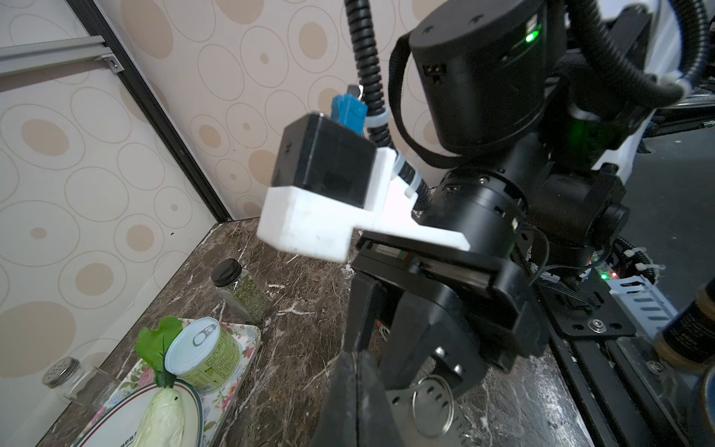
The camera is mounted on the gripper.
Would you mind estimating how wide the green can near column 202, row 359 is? 9.2 cm
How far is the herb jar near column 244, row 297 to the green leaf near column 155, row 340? 11.6 cm
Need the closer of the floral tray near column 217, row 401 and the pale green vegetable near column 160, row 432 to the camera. the pale green vegetable
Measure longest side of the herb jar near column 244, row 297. 11.0 cm
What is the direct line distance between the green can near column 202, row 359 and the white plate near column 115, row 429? 15.3 cm
